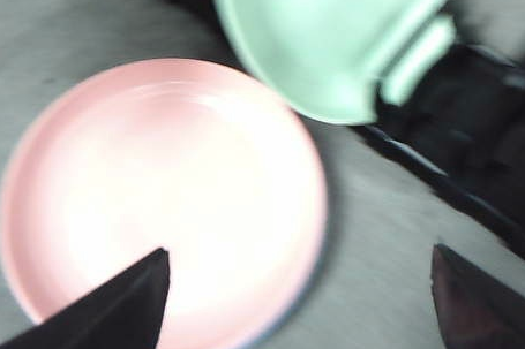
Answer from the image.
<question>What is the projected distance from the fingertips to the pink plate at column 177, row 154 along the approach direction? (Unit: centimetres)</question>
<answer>around 23.2 cm</answer>
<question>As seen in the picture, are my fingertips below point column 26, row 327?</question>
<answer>no</answer>
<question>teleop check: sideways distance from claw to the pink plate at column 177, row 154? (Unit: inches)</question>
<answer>left by 3.4 in</answer>
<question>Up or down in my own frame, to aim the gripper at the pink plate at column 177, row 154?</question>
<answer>down</answer>
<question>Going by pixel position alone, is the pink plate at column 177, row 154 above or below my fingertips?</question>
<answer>above</answer>
